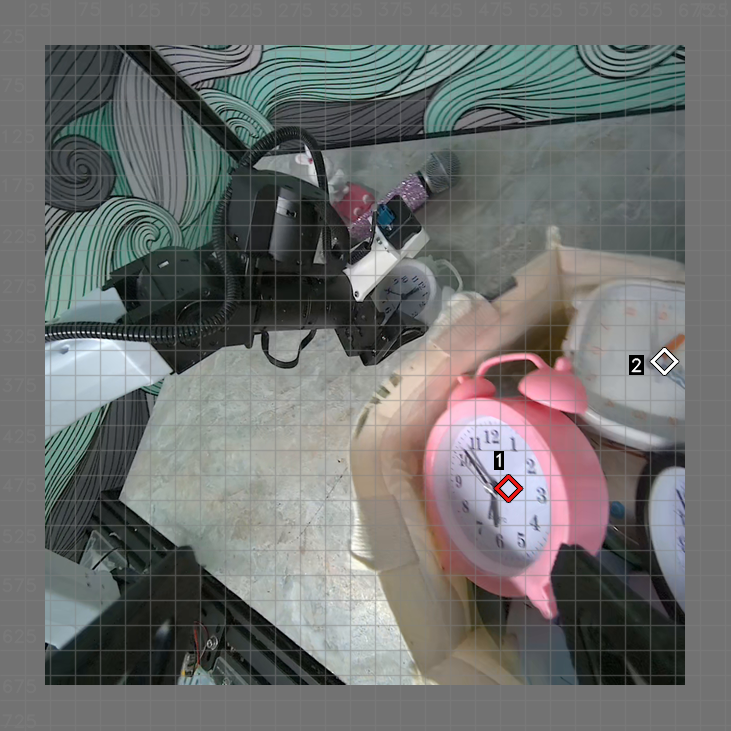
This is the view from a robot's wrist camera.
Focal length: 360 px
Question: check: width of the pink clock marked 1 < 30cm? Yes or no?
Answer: Yes

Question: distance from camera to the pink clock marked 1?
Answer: 21.0cm

